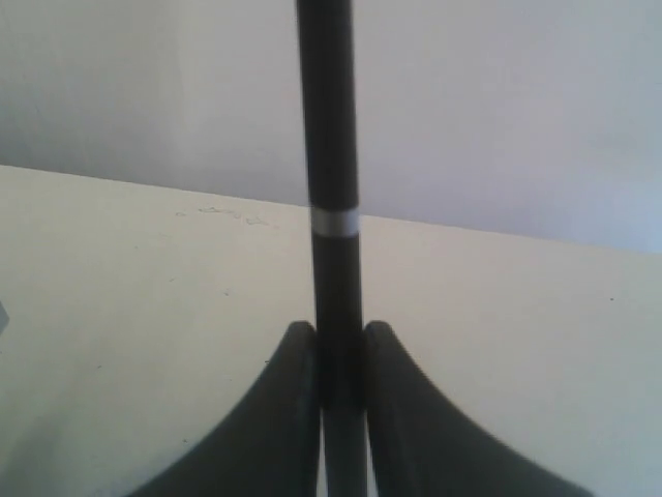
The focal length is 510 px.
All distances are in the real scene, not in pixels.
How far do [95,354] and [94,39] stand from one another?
34.5 centimetres

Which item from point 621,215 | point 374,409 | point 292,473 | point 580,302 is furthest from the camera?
point 621,215

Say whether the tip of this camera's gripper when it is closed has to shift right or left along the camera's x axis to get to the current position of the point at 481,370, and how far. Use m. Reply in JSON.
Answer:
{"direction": "right", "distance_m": 0.106}

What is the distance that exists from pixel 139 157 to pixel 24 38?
16.8 cm

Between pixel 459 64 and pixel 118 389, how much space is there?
39.3cm

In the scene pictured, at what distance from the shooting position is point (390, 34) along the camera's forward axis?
47.2cm

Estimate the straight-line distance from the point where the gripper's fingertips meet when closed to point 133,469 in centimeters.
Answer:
24.0

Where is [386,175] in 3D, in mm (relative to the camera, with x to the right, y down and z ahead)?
(63, -56, 562)

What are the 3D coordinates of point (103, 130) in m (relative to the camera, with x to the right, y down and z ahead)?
(-0.266, -0.112, 0.607)

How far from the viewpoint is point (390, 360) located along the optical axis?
0.097 m

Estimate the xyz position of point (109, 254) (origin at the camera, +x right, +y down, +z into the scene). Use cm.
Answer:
(-19.4, 2.5, 45.2)

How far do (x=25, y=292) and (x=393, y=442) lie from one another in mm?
422

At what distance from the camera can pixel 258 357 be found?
36.6cm

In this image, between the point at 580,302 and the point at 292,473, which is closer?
the point at 292,473

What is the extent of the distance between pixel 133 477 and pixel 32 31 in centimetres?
47.9

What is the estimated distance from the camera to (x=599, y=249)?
1.568 feet

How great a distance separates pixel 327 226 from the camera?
9.6cm

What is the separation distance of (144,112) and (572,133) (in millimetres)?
454

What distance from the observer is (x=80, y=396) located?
13.30 inches

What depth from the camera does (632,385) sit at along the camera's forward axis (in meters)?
0.357

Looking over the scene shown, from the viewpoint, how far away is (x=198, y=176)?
0.613 m

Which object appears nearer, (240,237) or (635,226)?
(240,237)

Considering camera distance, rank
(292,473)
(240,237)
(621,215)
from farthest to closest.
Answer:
(621,215) → (240,237) → (292,473)

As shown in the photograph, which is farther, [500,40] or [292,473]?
[500,40]

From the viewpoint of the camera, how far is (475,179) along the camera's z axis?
0.548 m

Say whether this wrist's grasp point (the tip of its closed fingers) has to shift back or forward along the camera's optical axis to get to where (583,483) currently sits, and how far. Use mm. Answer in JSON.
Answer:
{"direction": "forward", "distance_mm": 181}

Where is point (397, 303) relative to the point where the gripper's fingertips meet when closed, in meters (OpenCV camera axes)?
(0.054, 0.029, 0.292)
